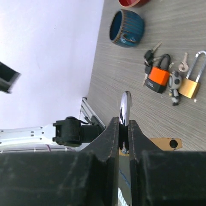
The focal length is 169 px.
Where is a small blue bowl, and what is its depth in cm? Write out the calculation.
Pixel: (127, 27)
Endpoints: (121, 46), (132, 11)
Size in pixels = √((132 − 121)² + (46 − 11)²) = 37 px
Real size ≈ 8.3 cm
Depth = focal length × real size ÷ size in pixels = 169 × 8.3 ÷ 37 = 37.9 cm
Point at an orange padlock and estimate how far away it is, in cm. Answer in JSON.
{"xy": [157, 79], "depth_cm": 31.5}
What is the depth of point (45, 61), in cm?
72.7
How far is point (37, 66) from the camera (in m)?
0.719
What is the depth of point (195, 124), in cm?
25.8
